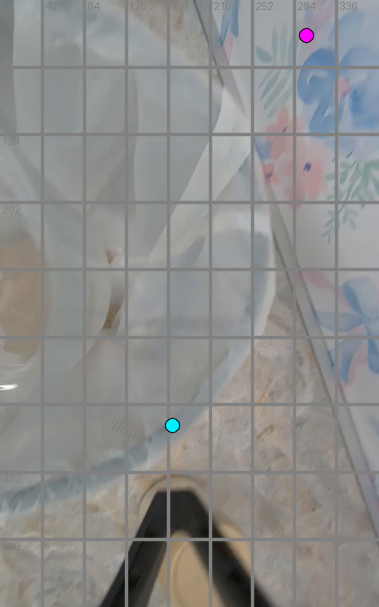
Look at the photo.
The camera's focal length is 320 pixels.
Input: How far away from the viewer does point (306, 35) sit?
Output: Looks like 415 mm.
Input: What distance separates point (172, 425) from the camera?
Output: Point (172, 425) sits about 148 mm away.
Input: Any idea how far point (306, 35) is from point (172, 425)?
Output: About 507 mm apart.
